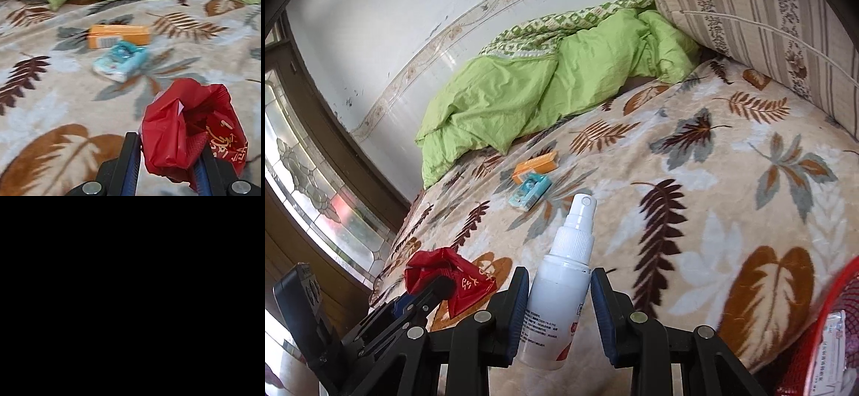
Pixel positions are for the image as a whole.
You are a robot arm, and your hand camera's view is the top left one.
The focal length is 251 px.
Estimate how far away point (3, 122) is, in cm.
24.7
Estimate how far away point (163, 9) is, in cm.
57.9
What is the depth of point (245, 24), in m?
0.533
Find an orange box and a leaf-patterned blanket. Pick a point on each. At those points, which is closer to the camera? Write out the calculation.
Orange box: at (119, 36), depth ≈ 40.5 cm
Leaf-patterned blanket: at (5, 113), depth ≈ 25.9 cm
Comparison: 25.9 < 40.5
Closer: leaf-patterned blanket
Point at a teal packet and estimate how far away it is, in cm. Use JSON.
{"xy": [121, 60], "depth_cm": 35.2}
